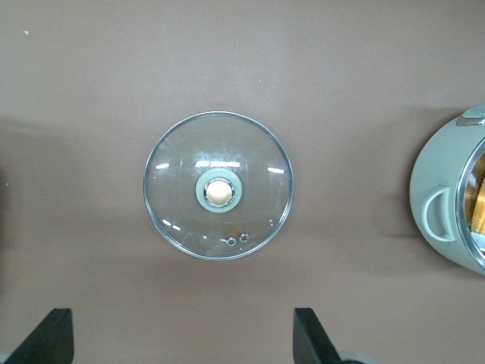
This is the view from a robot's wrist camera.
To center the lid at x=218, y=173 on the gripper's axis, what sideways and vertical motion is required?
A. right 26 mm / down 29 mm
B. right 26 mm / up 29 mm
C. left 26 mm / up 29 mm
D. left 26 mm / down 29 mm
B. right 26 mm / up 29 mm
Give the along-axis distance from the fingertip plane to the lid at x=218, y=173.
A. 414 mm
B. 193 mm
C. 90 mm
D. 889 mm
A. 414 mm
